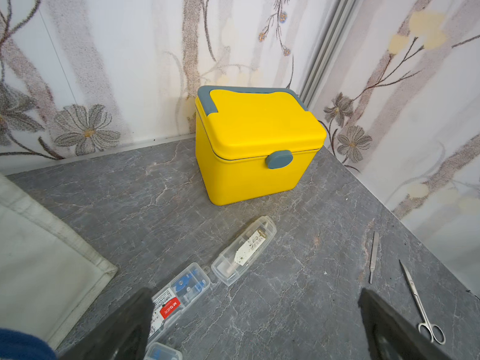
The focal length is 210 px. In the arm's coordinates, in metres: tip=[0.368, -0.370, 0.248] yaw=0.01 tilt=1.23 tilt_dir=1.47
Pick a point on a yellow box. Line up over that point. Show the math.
Yellow box: pixel (260, 136)
Where the gripper would land: (204, 352)
Offset right in the picture: about 0.028 m
Offset up in the picture: about 0.223 m
Picture right, in the arm's axes = (cos(yaw), sin(yaw)) = (cos(0.01), sin(0.01)) = (1.000, 0.010)
Picture up, in the arm's axes = (-sin(yaw), cos(yaw)) = (-0.010, 1.000)
Move = offset right * picture right + offset up * picture up = 0.028 * (1.000, 0.010) + 0.223 * (-0.010, 1.000) = (0.026, 0.223) m
New position = tip + move = (0.368, -0.370) + (0.026, 0.223) = (0.394, -0.147) m
Distance to move = sqrt(0.026^2 + 0.223^2) = 0.225 m
Lined up already (within 0.02 m)? 0.225 >= 0.02, so no
